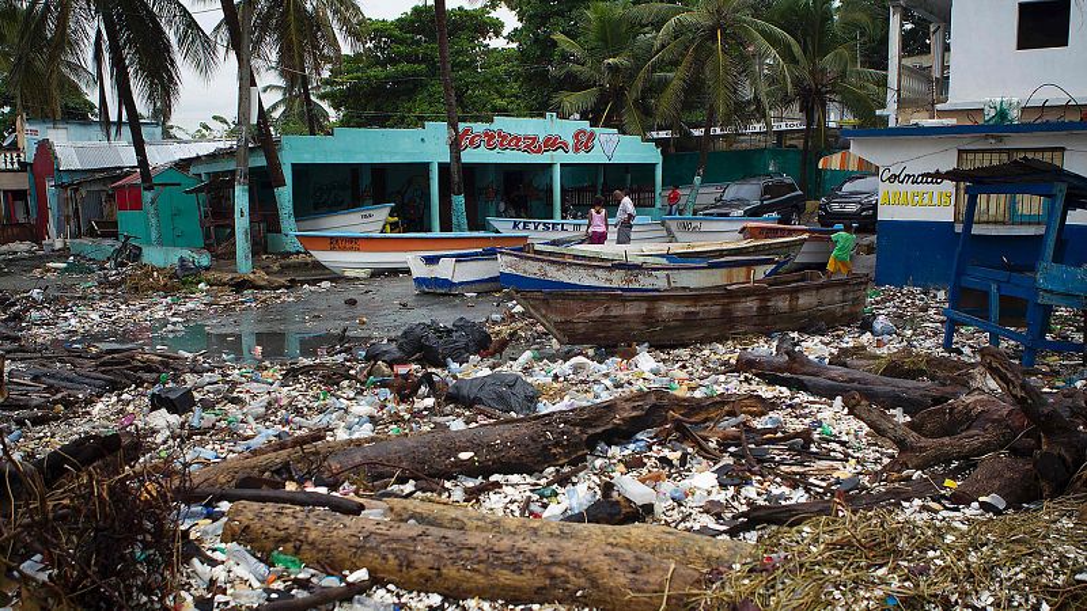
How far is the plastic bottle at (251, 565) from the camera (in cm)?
410.5
